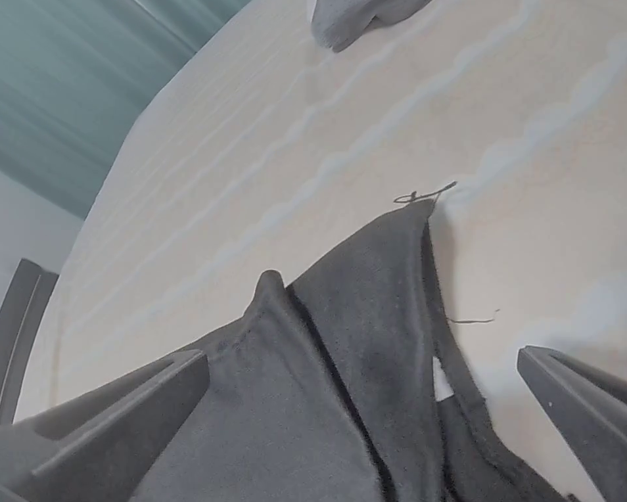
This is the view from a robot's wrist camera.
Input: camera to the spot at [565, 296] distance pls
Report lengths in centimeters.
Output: 9.9 cm.
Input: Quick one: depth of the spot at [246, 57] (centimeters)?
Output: 52.6 cm.
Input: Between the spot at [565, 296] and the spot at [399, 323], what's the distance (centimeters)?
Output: 6.1 cm.
